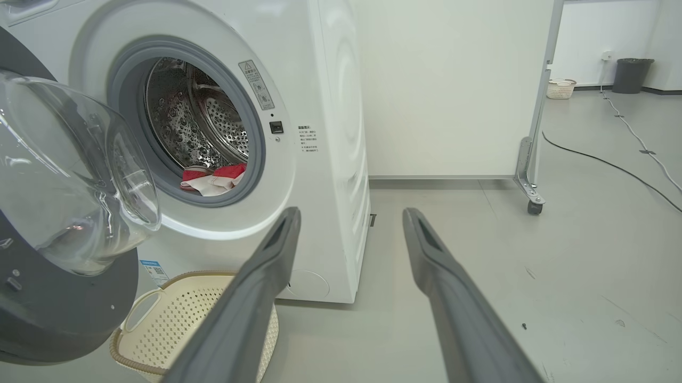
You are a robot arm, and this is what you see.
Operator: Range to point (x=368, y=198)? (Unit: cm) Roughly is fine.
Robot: approximately 92 centimetres
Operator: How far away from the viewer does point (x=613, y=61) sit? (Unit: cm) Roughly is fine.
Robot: approximately 199 centimetres
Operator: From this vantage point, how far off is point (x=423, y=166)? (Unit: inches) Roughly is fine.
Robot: approximately 40 inches
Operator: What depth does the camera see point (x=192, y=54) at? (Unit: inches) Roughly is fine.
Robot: approximately 17 inches
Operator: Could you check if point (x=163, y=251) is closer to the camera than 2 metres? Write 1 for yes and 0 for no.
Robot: 1
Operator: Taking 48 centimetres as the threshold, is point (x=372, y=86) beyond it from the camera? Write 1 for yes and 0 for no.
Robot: 1
